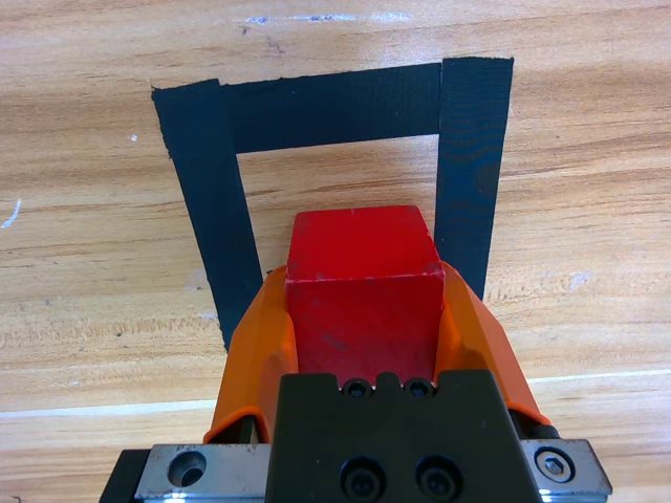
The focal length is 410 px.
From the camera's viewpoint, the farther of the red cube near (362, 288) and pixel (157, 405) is pixel (157, 405).
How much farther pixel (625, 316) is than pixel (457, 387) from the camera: 86 mm.
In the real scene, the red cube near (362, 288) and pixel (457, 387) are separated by 36 mm, point to point.
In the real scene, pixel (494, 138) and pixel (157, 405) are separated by 176 mm, point to point.
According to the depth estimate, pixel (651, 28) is 110 mm from the camera.
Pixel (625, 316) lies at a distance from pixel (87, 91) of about 204 mm.
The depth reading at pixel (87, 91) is 117 mm.
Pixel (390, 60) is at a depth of 114 mm.
